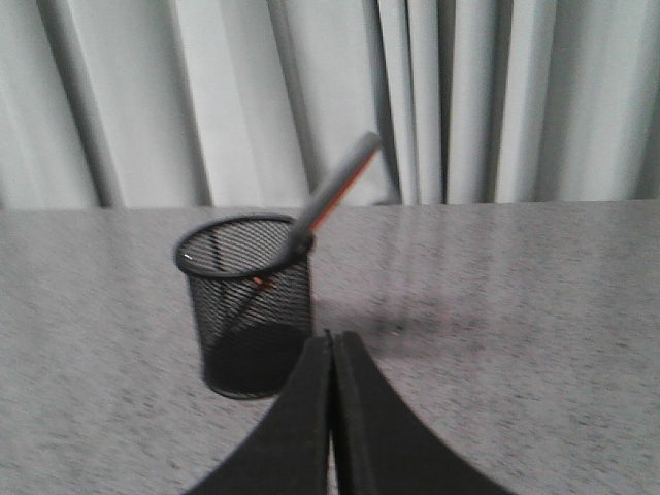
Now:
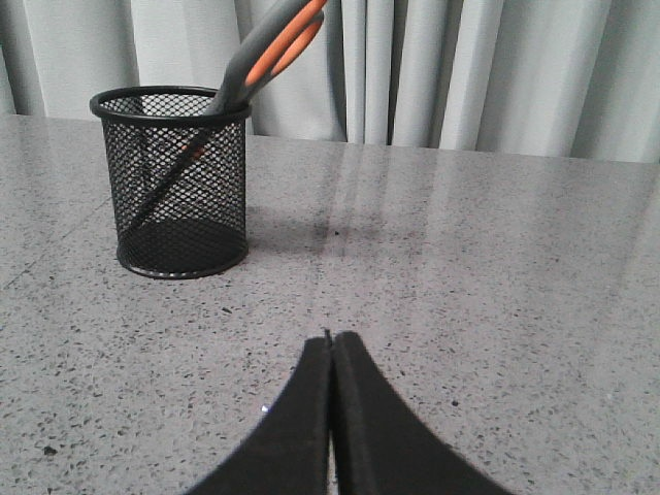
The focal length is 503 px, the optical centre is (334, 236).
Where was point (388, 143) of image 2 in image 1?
[443, 201]
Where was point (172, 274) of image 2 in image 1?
[252, 394]
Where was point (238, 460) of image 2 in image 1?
on the gripper
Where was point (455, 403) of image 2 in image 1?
out of view
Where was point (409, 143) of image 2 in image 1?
[465, 199]
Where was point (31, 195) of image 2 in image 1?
[123, 307]
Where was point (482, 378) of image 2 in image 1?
out of view
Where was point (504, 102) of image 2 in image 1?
[559, 149]
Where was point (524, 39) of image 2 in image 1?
[574, 88]
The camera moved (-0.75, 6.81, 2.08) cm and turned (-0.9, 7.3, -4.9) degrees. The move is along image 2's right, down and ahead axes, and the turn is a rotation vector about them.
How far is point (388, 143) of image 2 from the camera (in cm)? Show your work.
Same point in image 1: (443, 201)
Lens distortion: small
With the camera's turn undone = (443, 201) rotated by (0.9, -7.3, 4.9) degrees = (380, 200)
Shift in y = 200 - 143 = 57 px
Pixels from centre = 200 - 236 = -36 px
Depth = (focal length · move down - pixels from centre · move ahead) / shift = (503 · 6.81 - (-36) · 2.08) / 57 = (3425.43 - (-74.88)) / 57 = 3500.31 / 57 = 61.4 cm
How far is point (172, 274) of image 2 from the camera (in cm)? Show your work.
Same point in image 1: (252, 394)
Lens distortion: small
With the camera's turn undone = (252, 394) rotated by (0.9, -7.3, 4.9) degrees = (172, 380)
Shift in y = 380 - 274 = 106 px
Pixels from centre = 380 - 236 = 144 px
Depth = (focal length · move down - pixels from centre · move ahead) / shift = (503 · 6.81 - 144 · 2.08) / 106 = (3425.43 - 299.52) / 106 = 3125.91 / 106 = 29.5 cm
